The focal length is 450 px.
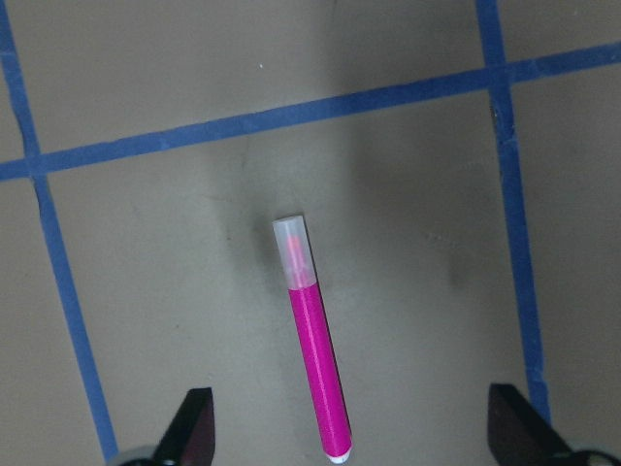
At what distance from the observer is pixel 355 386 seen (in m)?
0.247

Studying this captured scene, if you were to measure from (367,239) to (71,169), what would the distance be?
0.160m

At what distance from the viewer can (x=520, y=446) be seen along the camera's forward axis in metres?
0.123

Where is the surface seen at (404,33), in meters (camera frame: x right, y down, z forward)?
(0.044, -0.097, 0.216)

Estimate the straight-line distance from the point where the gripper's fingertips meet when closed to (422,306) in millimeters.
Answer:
91

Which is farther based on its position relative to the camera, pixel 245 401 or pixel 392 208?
pixel 245 401

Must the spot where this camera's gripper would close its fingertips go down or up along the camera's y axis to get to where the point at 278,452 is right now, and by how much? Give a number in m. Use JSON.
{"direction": "down", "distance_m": 0.066}

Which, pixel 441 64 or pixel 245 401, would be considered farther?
pixel 245 401

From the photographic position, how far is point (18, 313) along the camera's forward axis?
25.0 centimetres

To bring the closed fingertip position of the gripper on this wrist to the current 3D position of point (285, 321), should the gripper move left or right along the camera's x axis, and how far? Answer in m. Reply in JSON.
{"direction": "left", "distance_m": 0.027}

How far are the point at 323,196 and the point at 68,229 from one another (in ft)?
0.455

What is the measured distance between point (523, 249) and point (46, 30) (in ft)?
0.870

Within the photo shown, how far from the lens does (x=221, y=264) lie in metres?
0.241

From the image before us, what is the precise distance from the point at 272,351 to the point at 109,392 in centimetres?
9.7

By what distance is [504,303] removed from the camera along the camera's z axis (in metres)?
0.233

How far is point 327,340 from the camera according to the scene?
236 millimetres

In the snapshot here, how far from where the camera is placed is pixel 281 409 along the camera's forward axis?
0.824 feet

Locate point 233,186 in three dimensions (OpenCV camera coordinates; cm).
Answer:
(-4.1, -2.5, 23.4)

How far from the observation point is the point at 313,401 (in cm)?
23.8

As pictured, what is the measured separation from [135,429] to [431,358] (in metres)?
0.172

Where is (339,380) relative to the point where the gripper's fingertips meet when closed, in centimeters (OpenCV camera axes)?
(0.2, 2.2, 8.5)

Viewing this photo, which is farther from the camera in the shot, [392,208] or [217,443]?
[217,443]

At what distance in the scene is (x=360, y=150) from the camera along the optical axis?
22.6 cm

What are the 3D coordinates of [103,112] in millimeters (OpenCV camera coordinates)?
(-108, -63, 231)

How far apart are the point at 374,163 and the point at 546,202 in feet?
0.289
